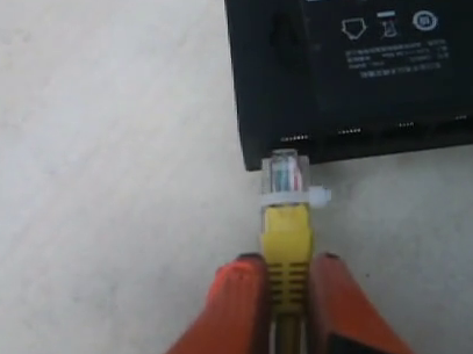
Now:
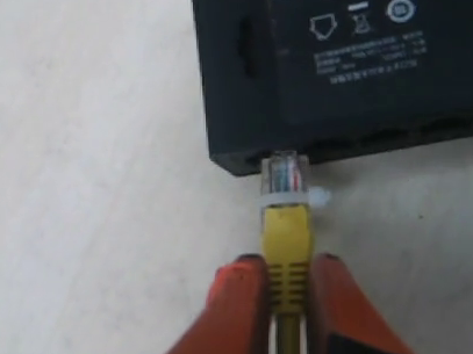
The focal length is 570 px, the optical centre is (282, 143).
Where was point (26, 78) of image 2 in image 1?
[4, 46]
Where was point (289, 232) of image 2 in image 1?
moved
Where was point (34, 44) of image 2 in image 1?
[20, 14]
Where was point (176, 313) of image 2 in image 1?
[120, 321]
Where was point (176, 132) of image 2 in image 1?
[155, 134]
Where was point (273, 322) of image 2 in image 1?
moved
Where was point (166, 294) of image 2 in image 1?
[113, 298]
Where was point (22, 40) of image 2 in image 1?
[9, 7]
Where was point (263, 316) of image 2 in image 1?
on the gripper
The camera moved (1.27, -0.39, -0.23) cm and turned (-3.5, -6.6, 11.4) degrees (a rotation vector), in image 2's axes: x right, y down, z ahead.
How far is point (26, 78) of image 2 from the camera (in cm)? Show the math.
In image 1: (4, 46)
Lens distortion: small
Corrected for the turn = (4, 46) rotated by (3.5, 6.6, -11.4) degrees = (63, 64)
Disparity in x = 63 − 26 = 37 px
Pixels from centre = 63 − 282 = -219 px
Depth = (focal length × move right − pixels from centre × move ahead) / disparity = (570 × 1.27 − (-219) × (-0.23)) / 37 = (723.9 − 50.37) / 37 = 673.53 / 37 = 18.2 cm
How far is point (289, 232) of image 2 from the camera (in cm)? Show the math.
In image 1: it moved, so can't triangulate
Estimated depth ≈ 11.4 cm
